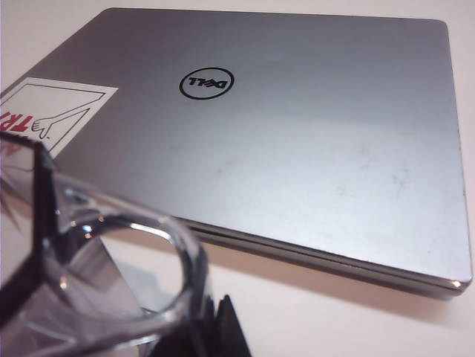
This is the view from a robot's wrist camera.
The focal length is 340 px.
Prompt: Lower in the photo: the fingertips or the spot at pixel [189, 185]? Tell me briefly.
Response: The fingertips are lower in the photo.

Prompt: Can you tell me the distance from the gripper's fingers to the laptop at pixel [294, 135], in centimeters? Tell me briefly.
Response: Looks like 12.7 centimetres.

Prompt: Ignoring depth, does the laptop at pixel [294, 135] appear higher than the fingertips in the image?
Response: Yes.

